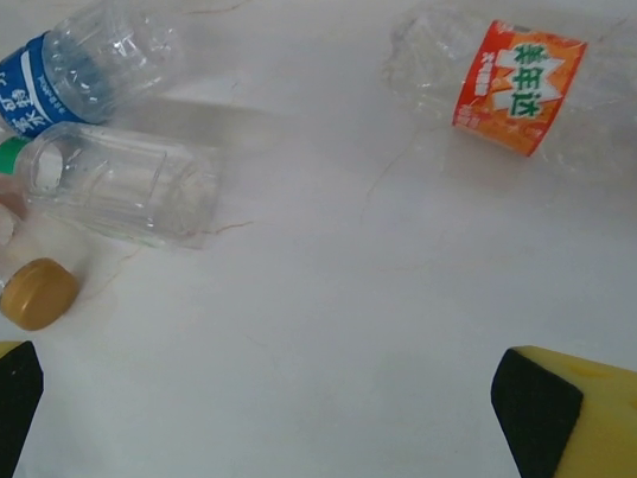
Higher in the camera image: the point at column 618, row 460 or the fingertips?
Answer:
The fingertips.
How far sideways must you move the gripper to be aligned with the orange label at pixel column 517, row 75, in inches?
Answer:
Right by 4.4 in.
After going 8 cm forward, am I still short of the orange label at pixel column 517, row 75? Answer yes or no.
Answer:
Yes.
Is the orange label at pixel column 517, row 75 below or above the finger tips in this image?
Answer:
Above.
